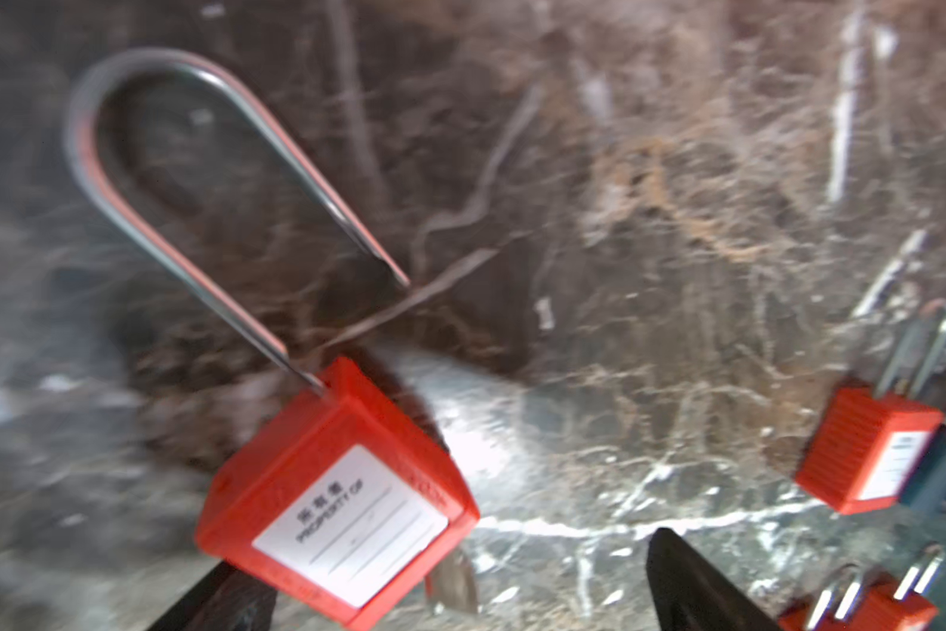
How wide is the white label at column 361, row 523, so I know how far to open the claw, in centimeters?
2.6 cm
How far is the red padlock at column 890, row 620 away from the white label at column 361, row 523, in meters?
0.365 m
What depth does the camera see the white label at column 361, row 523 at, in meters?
0.081 m
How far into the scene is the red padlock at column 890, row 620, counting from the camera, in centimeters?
25.2 cm
